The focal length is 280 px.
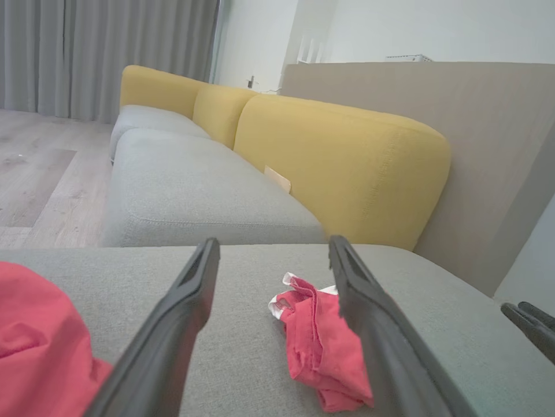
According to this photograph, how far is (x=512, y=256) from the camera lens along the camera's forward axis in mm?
901

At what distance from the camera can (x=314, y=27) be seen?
184.5 centimetres

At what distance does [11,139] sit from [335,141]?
2.25 metres

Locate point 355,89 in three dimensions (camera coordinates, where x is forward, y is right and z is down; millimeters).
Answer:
(1289, 351, -532)

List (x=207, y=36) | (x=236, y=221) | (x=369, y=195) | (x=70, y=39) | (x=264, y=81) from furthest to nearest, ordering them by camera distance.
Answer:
(x=207, y=36), (x=70, y=39), (x=264, y=81), (x=369, y=195), (x=236, y=221)

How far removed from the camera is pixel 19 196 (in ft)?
3.90

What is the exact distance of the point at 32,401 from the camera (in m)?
0.16

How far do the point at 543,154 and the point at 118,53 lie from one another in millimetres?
3633

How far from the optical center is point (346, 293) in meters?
0.08

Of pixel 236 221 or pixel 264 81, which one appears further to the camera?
pixel 264 81

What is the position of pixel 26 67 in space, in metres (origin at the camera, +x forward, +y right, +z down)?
(2.685, -2.476, -1.396)

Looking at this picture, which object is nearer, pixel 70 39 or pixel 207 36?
pixel 70 39

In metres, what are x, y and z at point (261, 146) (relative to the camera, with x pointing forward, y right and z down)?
(1.356, -0.078, -0.292)

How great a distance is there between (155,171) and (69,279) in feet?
1.80

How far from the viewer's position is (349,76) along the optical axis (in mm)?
1329

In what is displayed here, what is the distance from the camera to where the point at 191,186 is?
75.5 cm

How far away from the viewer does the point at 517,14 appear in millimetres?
991

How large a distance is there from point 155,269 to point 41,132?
2615 millimetres

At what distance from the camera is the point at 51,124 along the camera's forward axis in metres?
2.53

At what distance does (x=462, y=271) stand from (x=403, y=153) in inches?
16.11

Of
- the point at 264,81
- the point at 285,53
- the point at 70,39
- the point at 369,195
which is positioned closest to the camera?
the point at 369,195

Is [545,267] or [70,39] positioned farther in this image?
[70,39]

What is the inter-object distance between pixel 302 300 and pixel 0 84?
3.83 meters
